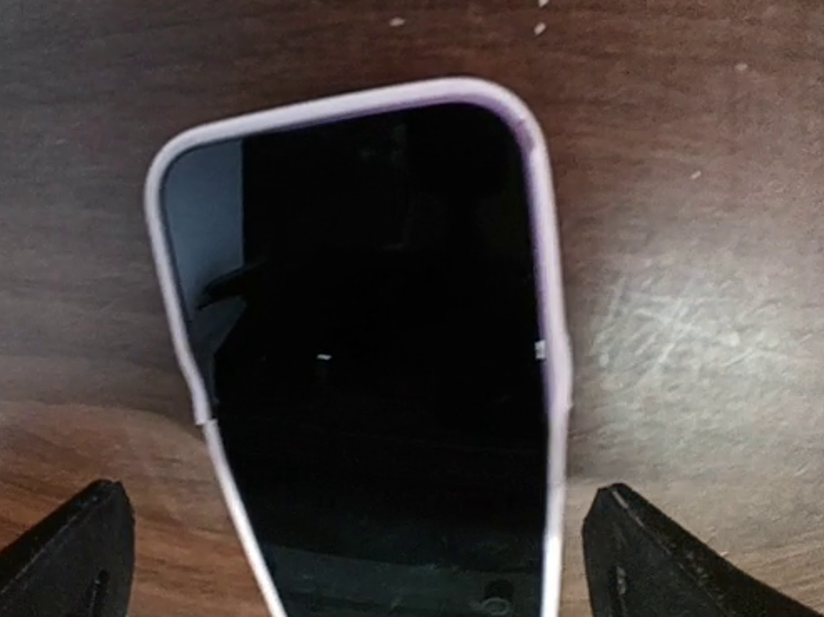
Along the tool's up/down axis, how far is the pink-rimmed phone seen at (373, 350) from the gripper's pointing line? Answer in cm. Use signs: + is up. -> 2.1
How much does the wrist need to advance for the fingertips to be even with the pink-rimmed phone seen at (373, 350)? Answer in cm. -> 2.6
